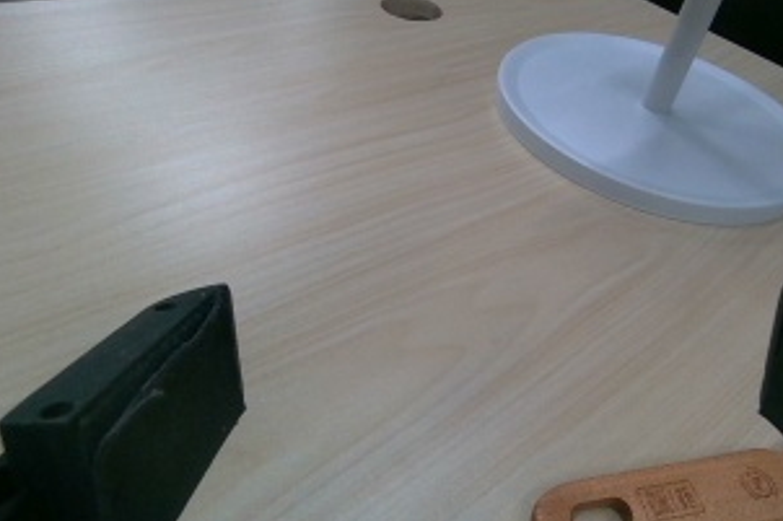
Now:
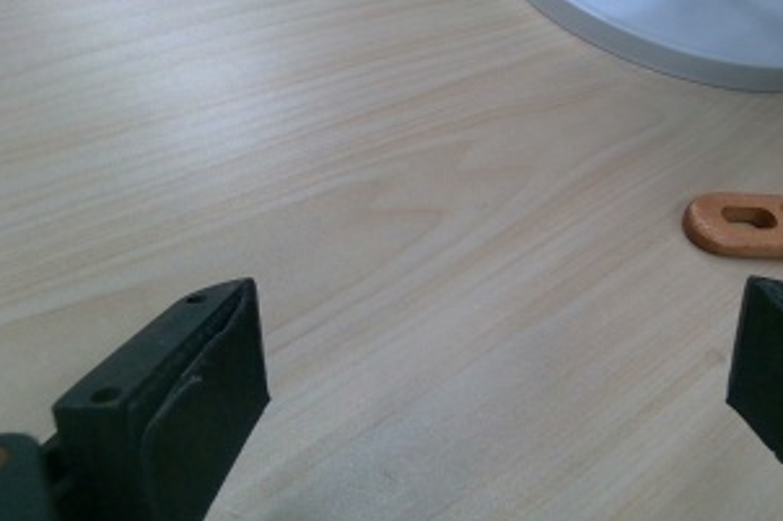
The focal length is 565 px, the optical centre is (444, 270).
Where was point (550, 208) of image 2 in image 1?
[554, 341]
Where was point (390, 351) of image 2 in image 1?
[427, 478]
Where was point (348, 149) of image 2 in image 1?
[380, 291]
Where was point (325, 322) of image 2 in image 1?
[371, 453]
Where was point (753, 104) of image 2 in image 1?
[720, 237]
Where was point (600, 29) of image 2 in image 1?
[587, 174]
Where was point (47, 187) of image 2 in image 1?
hidden
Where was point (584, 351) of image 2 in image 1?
[589, 473]
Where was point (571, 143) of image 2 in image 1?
[568, 280]
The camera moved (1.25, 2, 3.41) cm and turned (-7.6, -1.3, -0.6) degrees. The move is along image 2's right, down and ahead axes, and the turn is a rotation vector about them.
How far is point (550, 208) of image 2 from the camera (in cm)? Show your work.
Match in image 1: (554, 341)
Lens distortion: small
With the camera's turn undone = (554, 341) rotated by (7.6, 1.3, 0.6) degrees = (566, 267)
Shift in y = 267 - 208 = 59 px
Pixels from centre = 267 - 270 = -3 px
Depth = (focal length * move down - pixels from centre * move ahead) / shift = (565 * 2 - (-3) * 3.41) / 59 = (1130 - (-10.23)) / 59 = 1140.23 / 59 = 19.3 cm
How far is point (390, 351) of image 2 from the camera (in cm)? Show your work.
Match in image 1: (427, 478)
Lens distortion: small
With the camera's turn undone = (427, 478) rotated by (7.6, 1.3, 0.6) degrees = (439, 396)
Shift in x = 439 - 390 = 49 px
Pixels from centre = 439 - 444 = -5 px
Depth = (focal length * move right - pixels from centre * move ahead) / shift = (565 * 1.25 - (-5) * 3.41) / 49 = (706.25 - (-17.05)) / 49 = 723.3 / 49 = 14.8 cm
